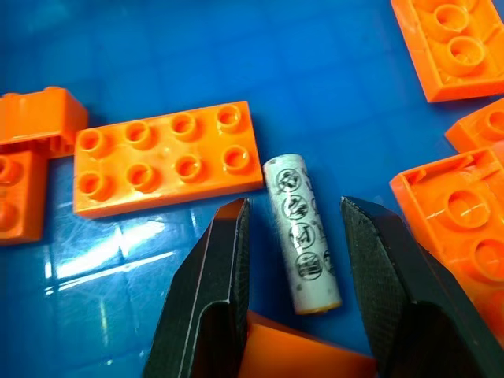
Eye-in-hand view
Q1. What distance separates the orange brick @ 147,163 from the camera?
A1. 10.4 cm.

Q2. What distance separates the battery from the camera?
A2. 9.2 cm.

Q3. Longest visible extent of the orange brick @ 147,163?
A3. 6.1 cm.

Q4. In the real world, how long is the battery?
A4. 4.9 cm.

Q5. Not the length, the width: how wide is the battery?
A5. 1.4 cm.

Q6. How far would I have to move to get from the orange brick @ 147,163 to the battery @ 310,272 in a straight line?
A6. 6.3 cm.

